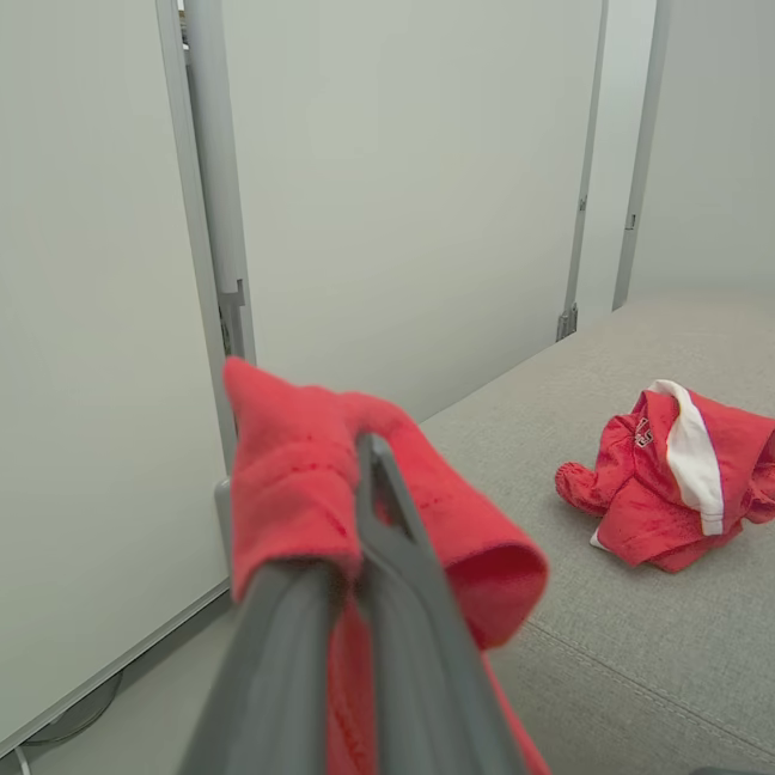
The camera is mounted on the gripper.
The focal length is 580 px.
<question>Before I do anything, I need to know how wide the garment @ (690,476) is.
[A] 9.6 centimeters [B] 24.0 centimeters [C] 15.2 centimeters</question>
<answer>C</answer>
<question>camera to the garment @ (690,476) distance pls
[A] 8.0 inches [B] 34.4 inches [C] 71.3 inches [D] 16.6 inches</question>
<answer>D</answer>
